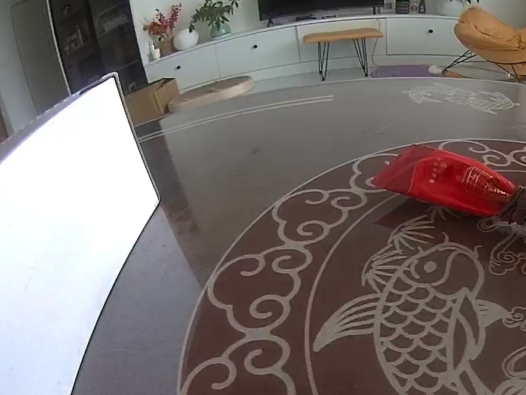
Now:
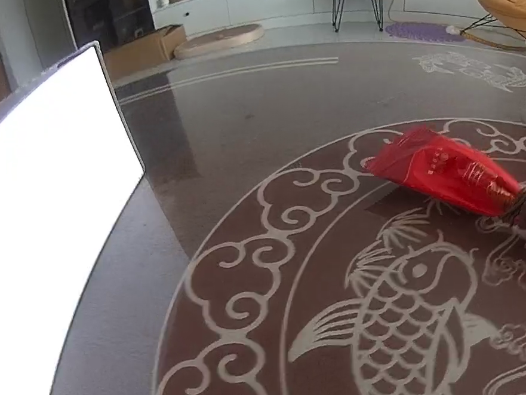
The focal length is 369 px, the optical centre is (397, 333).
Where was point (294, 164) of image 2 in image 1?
[304, 186]
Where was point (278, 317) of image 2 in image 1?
[301, 314]
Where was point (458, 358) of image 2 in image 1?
[474, 338]
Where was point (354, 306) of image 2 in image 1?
[373, 300]
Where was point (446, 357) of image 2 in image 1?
[464, 338]
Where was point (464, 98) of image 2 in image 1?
[454, 123]
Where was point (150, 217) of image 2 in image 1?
[169, 238]
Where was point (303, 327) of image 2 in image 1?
[325, 321]
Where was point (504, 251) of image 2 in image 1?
[505, 246]
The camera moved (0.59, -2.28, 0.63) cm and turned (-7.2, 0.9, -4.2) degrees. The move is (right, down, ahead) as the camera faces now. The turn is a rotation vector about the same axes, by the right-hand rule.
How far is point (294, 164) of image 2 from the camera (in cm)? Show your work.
In image 1: (304, 186)
Lens distortion: too large to triangulate
Estimated depth ≈ 18.4 cm
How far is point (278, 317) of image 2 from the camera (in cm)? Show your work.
In image 1: (301, 314)
Lens distortion: small
With the camera's turn undone = (301, 314) rotated by (7.2, -0.9, 4.2) degrees = (297, 259)
Disparity in y = 259 - 317 = -58 px
Pixels from centre = 259 - 333 = -74 px
Depth = (focal length * move down - pixels from centre * move ahead) / disparity = (369 * (-2.28) - (-74) * 0.63) / (-58) = (-841.32 - (-46.62)) / (-58) = -794.7 / (-58) = 13.7 cm
